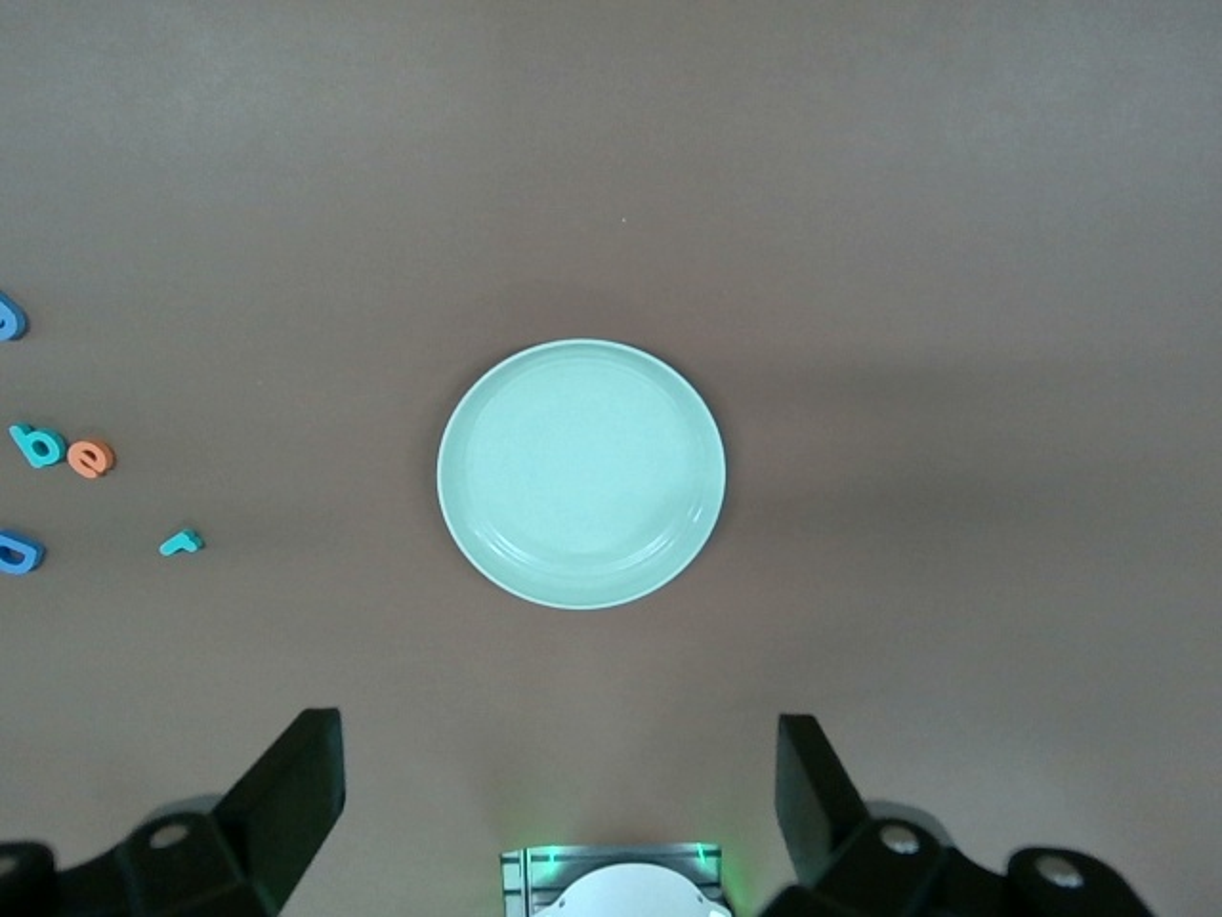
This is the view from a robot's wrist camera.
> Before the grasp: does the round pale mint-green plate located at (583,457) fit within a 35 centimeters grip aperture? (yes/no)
Yes.
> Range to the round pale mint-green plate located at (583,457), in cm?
About 52.6 centimeters.
